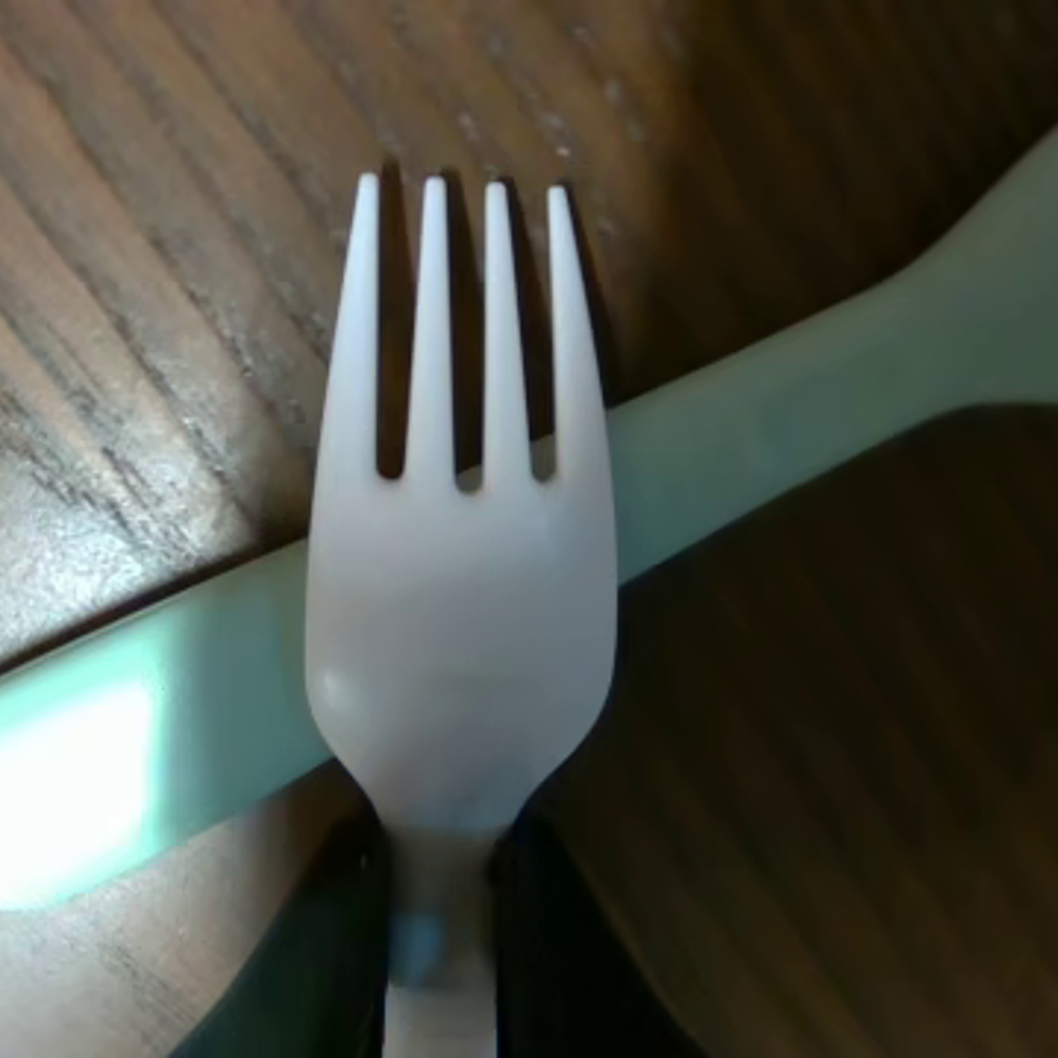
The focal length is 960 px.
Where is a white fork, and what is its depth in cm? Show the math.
Pixel: (459, 577)
Endpoints: (307, 617), (615, 617)
Size in the image = 615 - 307 = 308 px
Actual size ≈ 2.6 cm
Depth = focal length * actual size / size in the image = 960 * 2.6 / 308 = 8.1 cm
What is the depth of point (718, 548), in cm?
8.8
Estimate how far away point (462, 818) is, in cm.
8.3
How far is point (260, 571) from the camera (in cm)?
8.6
